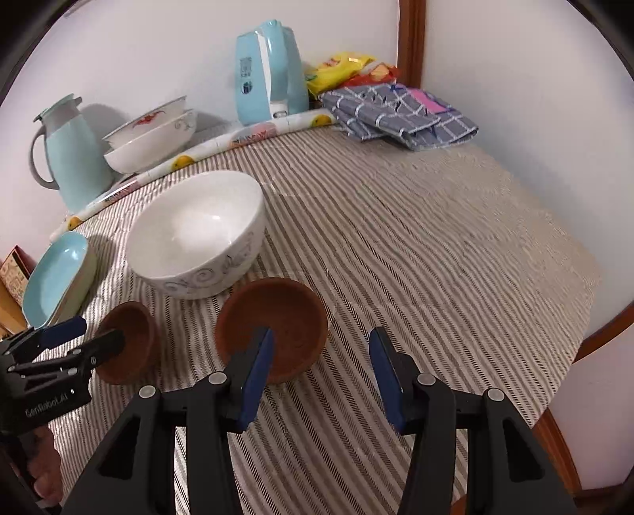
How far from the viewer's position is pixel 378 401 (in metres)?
0.142

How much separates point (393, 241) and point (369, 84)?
0.383 m

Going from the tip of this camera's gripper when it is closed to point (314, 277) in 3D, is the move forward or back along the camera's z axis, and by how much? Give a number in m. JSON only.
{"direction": "forward", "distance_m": 0.071}

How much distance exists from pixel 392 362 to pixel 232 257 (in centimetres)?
11.3

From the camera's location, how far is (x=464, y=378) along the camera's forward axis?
0.145m

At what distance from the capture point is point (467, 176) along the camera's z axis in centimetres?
30.0

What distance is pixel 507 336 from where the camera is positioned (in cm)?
16.1

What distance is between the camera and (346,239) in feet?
0.738

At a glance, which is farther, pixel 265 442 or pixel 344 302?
pixel 344 302

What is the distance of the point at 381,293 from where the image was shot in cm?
18.8

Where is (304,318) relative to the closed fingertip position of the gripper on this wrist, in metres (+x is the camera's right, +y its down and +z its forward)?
(-0.012, -0.005, 0.026)

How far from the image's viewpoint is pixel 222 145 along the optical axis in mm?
332

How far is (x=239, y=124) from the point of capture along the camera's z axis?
16.78 inches

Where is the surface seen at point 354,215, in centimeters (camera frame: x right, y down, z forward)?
(3.3, -5.6, 24.4)

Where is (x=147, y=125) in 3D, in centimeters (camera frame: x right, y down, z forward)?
(-27.2, -22.5, 25.7)

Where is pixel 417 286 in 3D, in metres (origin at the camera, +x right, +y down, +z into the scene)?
(0.079, 0.014, 0.192)

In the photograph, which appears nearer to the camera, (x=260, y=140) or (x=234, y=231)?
(x=234, y=231)

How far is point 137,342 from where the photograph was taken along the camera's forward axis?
0.151m

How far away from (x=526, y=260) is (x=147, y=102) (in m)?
0.707

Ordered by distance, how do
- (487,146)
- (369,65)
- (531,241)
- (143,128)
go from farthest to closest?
1. (487,146)
2. (369,65)
3. (143,128)
4. (531,241)

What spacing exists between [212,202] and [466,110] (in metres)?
0.633

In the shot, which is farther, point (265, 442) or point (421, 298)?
point (421, 298)

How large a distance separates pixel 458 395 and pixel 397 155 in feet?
1.114

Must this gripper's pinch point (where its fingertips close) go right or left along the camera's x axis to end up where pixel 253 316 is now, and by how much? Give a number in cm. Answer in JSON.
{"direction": "left", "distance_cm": 4.8}

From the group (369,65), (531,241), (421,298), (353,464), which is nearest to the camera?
(353,464)

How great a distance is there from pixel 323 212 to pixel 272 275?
0.296ft

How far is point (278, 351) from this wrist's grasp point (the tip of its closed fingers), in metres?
0.040
